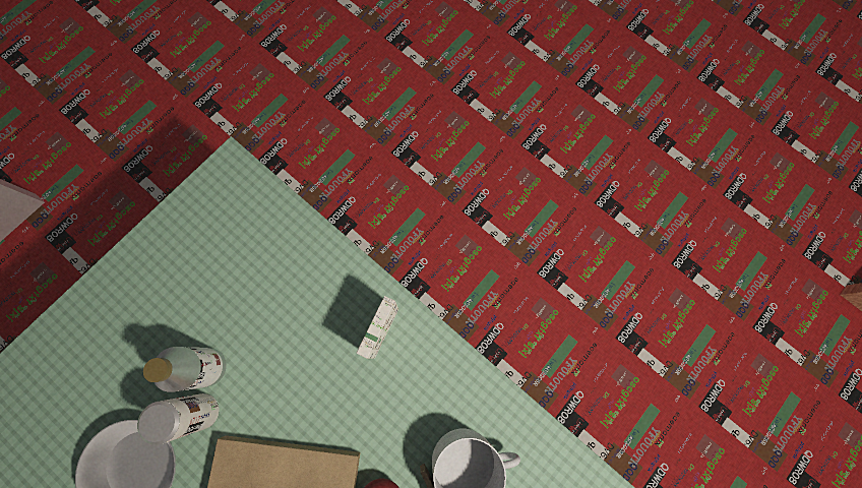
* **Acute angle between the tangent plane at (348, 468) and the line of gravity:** 90°
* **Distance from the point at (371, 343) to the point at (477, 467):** 10.6 inches
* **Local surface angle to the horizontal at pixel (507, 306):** 0°
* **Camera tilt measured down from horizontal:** 77°
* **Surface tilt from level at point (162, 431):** 0°
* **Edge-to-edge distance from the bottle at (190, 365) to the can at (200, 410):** 0.4 inches
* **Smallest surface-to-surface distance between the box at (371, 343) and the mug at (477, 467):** 6.3 inches
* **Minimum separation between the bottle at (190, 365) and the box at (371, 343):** 8.7 inches
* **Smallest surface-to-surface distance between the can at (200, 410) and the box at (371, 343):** 9.3 inches
